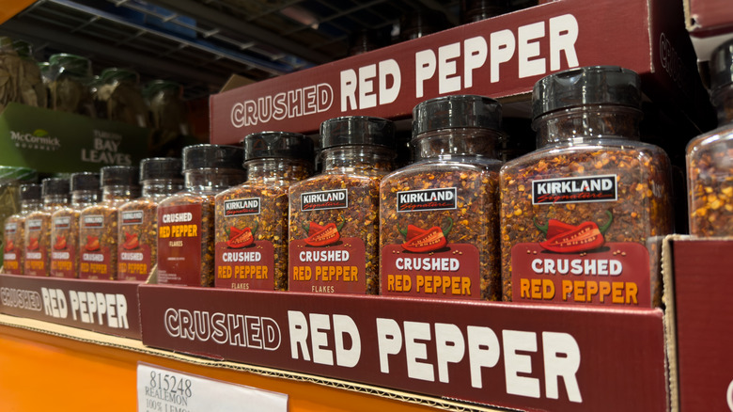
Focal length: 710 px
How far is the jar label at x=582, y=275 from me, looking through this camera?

About 380 mm

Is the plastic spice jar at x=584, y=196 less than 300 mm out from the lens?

No

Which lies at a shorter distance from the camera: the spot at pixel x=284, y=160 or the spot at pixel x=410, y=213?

The spot at pixel x=410, y=213

